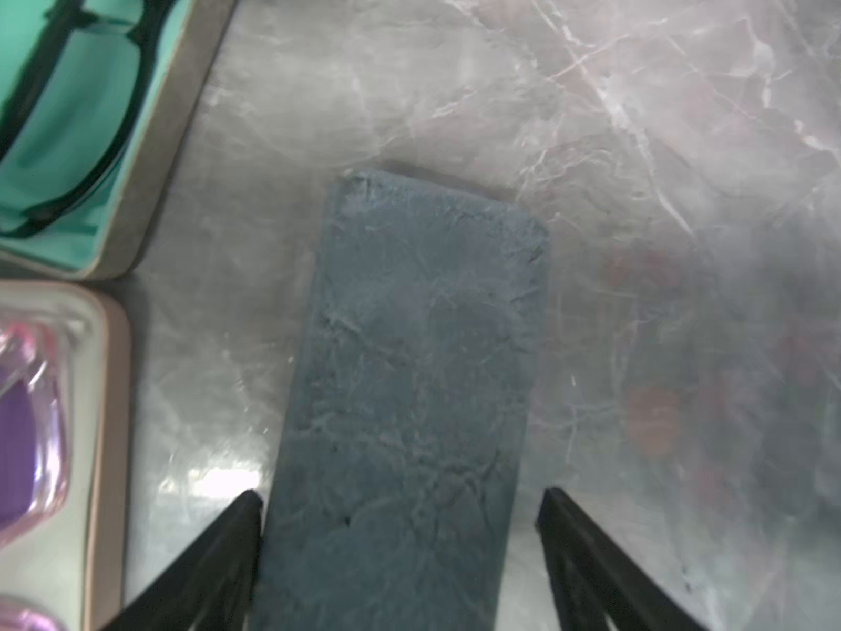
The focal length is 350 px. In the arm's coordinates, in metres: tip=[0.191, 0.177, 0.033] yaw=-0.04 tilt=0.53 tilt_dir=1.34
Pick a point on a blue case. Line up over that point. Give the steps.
Blue case: pixel (419, 355)
Spot straight below the gripper: (388, 511)
Error right in the image ≈ 0.007 m
Error up in the image ≈ 0.039 m
Image right, in the arm's axes = (cos(yaw), sin(yaw)) = (cos(-0.04), sin(-0.04)) = (0.999, -0.040)
Image up, in the arm's axes = (-sin(yaw), cos(yaw)) = (0.040, 0.999)
Move = error right * image right + error up * image up = 0.007 * (0.999, -0.040) + 0.039 * (0.040, 0.999) = (0.009, 0.039) m
Goal = tip + move = (0.191, 0.177) + (0.009, 0.039) = (0.200, 0.216) m
Length of the move = sqrt(0.009^2 + 0.039^2) = 0.040 m
Lined up already (within 0.02 m)? 0.040 >= 0.02, so no
